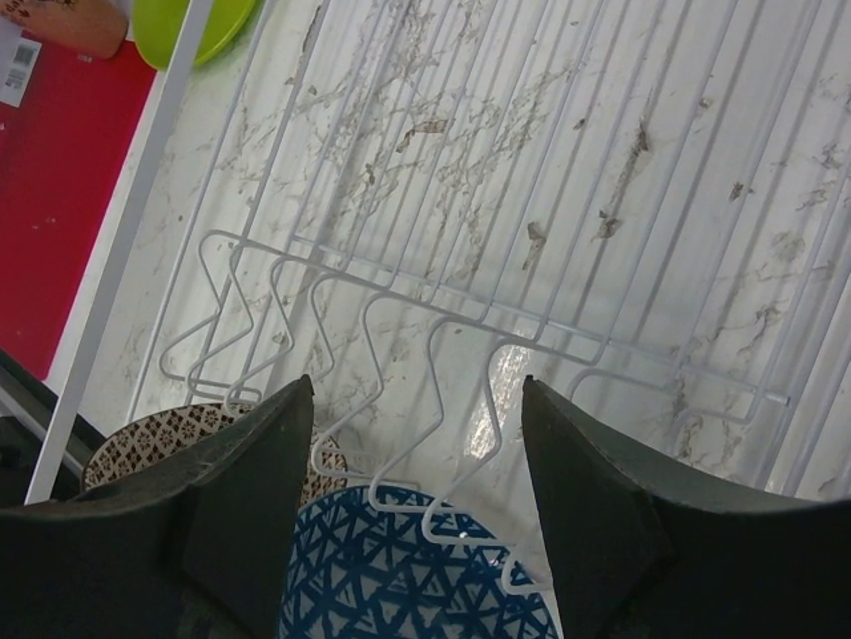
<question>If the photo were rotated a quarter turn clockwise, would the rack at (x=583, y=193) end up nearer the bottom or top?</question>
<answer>Bottom.</answer>
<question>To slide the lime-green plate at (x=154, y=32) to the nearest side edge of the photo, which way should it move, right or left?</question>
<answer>Left.</answer>
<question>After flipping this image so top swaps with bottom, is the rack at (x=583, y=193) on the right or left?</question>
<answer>Right.</answer>
